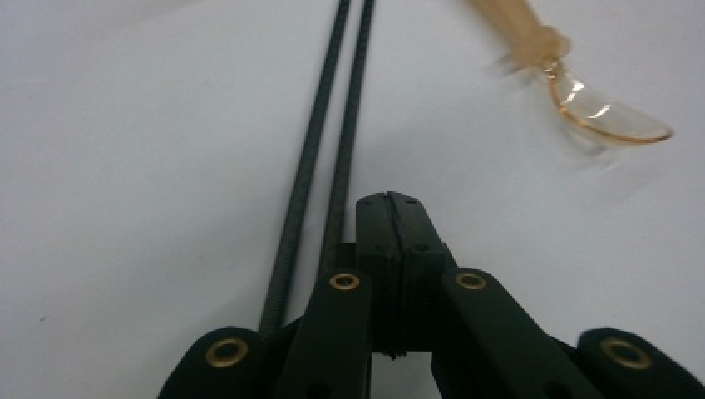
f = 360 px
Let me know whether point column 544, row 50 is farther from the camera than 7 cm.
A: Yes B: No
A
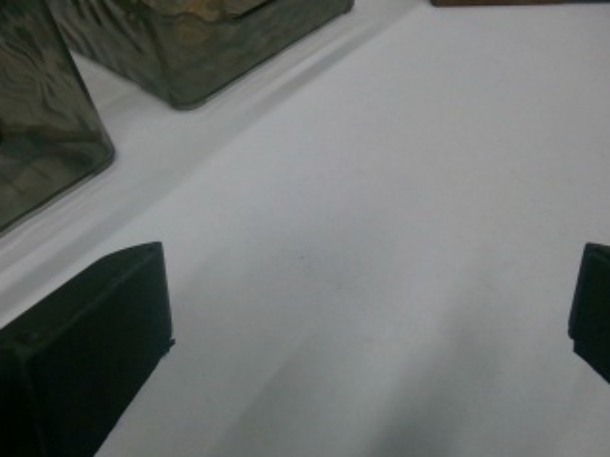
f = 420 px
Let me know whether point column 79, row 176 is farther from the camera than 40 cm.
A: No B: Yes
A
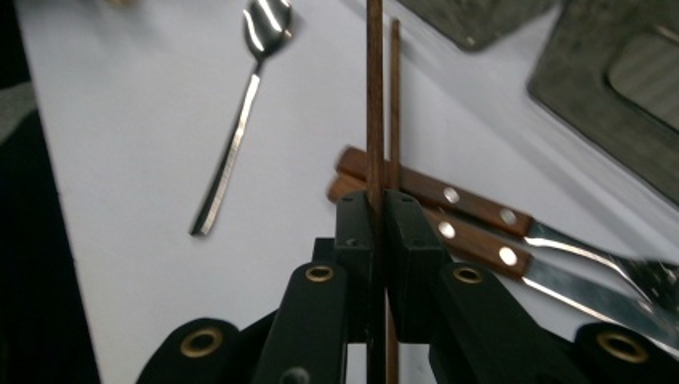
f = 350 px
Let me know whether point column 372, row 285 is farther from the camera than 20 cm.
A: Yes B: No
B
